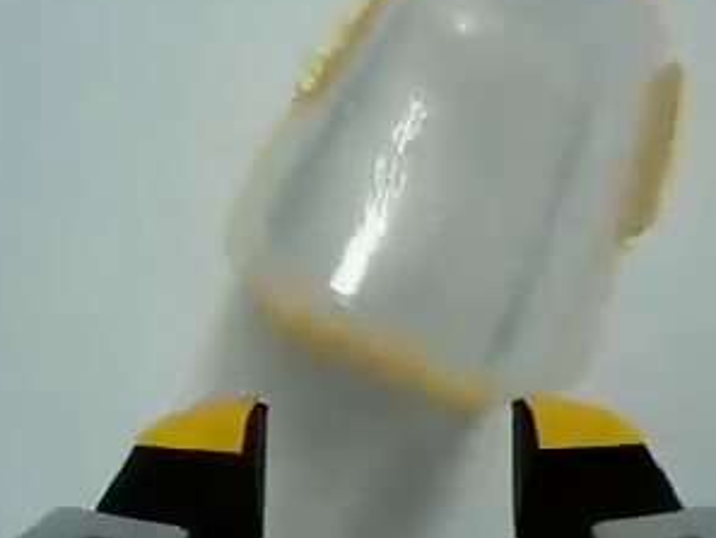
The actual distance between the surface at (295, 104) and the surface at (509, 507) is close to 19.8 cm.
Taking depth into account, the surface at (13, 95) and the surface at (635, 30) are 34.1 cm apart.
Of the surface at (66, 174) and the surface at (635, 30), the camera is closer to the surface at (66, 174).
